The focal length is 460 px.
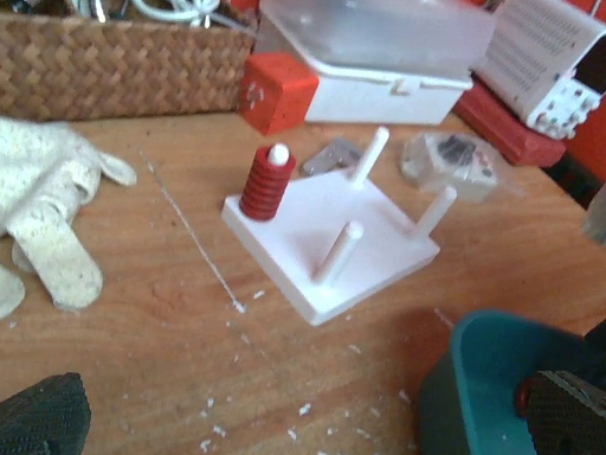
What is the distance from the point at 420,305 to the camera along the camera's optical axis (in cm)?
37.4

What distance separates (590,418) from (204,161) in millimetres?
370

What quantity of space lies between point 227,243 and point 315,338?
9.6 cm

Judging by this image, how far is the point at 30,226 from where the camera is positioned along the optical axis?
25.5cm

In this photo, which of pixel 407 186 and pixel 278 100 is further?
pixel 407 186

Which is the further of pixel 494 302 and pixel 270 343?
pixel 494 302

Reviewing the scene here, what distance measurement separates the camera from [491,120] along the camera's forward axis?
0.66 meters

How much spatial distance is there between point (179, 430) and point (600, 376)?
0.24 metres

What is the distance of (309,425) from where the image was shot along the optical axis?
0.873 feet

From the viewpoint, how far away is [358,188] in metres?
0.43

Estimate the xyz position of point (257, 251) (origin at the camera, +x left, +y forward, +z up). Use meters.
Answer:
(0.034, 0.342, -0.018)

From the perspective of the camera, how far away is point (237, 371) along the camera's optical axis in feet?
0.90

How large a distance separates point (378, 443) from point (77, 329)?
18.7cm

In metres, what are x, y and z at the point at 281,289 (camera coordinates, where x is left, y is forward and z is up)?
(0.016, 0.331, -0.045)

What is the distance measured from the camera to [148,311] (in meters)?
0.28

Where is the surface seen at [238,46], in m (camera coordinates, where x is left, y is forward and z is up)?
(0.057, 0.411, 0.160)

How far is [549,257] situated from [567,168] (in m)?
0.27

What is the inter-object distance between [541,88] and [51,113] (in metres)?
0.59

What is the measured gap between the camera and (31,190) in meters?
0.28

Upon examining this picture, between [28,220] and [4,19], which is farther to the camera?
[4,19]

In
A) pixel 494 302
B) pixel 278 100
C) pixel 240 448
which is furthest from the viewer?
pixel 278 100

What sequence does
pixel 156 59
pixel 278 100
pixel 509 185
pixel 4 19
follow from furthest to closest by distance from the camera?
pixel 509 185 → pixel 278 100 → pixel 156 59 → pixel 4 19

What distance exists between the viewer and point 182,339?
27.7 centimetres
